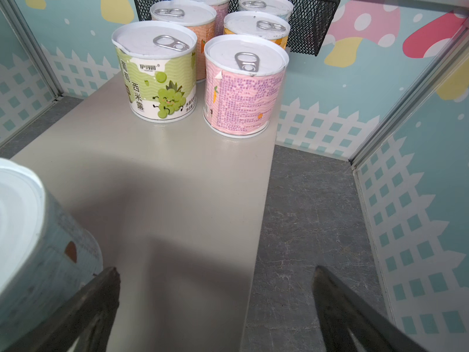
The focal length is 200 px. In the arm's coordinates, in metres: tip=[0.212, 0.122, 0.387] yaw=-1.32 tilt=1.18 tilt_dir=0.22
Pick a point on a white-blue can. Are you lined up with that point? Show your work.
White-blue can: pixel (0, 238)
Going straight down, the gripper lands at: (210, 294)
Offset right in the image ~ -0.075 m
Offset up in the image ~ 0.004 m
Image right, in the arm's axes = (cos(yaw), sin(yaw)) = (cos(-1.32), sin(-1.32)) = (0.248, -0.969)
Image up, in the arm's axes = (-sin(yaw), cos(yaw)) = (0.969, 0.248)
Move = offset right * image right + offset up * image up = -0.075 * (0.248, -0.969) + 0.004 * (0.969, 0.248) = (-0.015, 0.074) m
New position = tip + move = (0.212, 0.122) + (-0.015, 0.074) = (0.197, 0.196) m
Length of the move = sqrt((-0.015)**2 + 0.074**2) = 0.076 m
Lined up (within 0.02 m)? 0.076 >= 0.02, so no
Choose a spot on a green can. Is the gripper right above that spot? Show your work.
Green can: pixel (156, 69)
Going straight down, the gripper lands at: (210, 294)
Offset right in the image ~ -0.049 m
Offset up in the image ~ 0.144 m
Image right, in the arm's axes = (cos(yaw), sin(yaw)) = (cos(-1.32), sin(-1.32)) = (0.248, -0.969)
Image up, in the arm's axes = (-sin(yaw), cos(yaw)) = (0.969, 0.248)
Move = offset right * image right + offset up * image up = -0.049 * (0.248, -0.969) + 0.144 * (0.969, 0.248) = (0.127, 0.083) m
New position = tip + move = (0.212, 0.122) + (0.127, 0.083) = (0.339, 0.205) m
Length of the move = sqrt(0.127**2 + 0.083**2) = 0.152 m
Lined up (within 0.02 m)? 0.152 >= 0.02, so no
